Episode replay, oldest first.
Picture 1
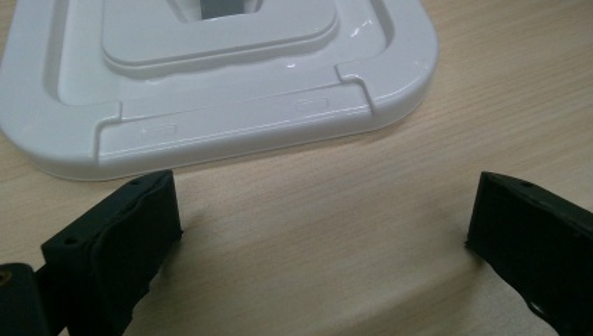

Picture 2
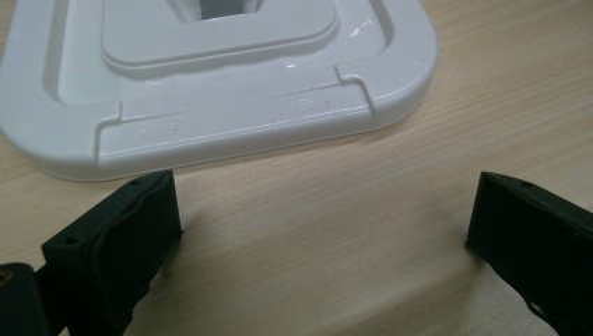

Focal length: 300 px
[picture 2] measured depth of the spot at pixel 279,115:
10.6 cm
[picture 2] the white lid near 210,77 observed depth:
11.9 cm
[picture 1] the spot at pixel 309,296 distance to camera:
9.0 cm
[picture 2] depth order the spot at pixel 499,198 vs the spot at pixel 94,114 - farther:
the spot at pixel 94,114
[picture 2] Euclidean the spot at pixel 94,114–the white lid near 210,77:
4.3 cm
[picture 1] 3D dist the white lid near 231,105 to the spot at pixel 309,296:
6.8 cm
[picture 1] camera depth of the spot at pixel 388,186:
10.5 cm
